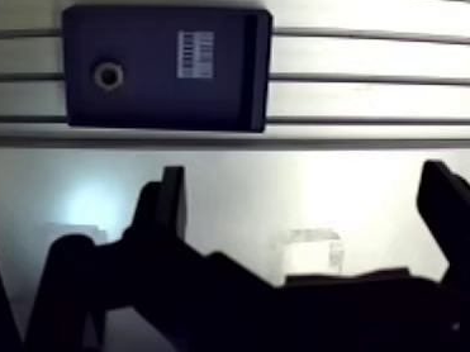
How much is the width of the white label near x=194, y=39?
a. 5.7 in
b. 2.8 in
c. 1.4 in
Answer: c
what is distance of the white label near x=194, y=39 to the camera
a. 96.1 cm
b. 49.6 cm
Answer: b
